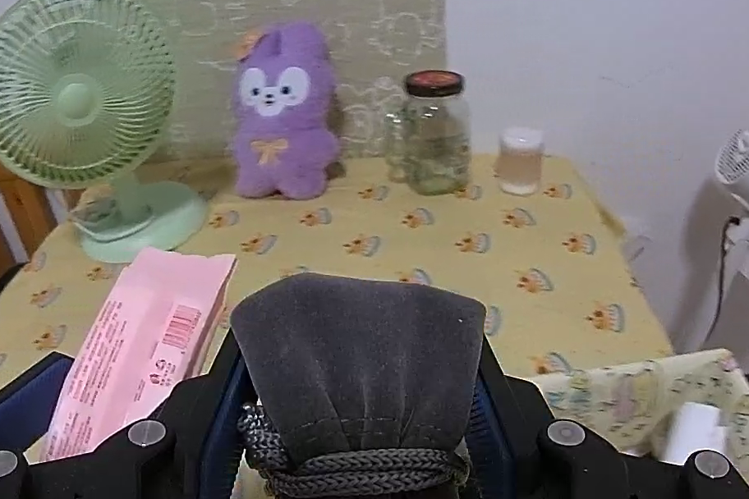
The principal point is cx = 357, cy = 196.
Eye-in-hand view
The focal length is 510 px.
Input: Provide the 3D position vector of the pink pack in the camera's frame, axes x right, y up, z backward, in millimetres.
Output: (-60, -38, -133)
Input: Write the position of the green desk fan relative to the camera as x, y, z, in millimetres, using the axes x right, y up, z backward.
Output: (-260, 128, -404)
Input: Give me the signed offset of the purple plush bunny from the camera along each of the axes x right, y up, z backward, in millimetres.
Output: (-87, 74, -611)
Input: If the camera's axes are x right, y up, z backward, what are the coordinates of the dark drawstring cloth pouch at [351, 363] relative to the camera, in millimetres?
Output: (-1, -29, -93)
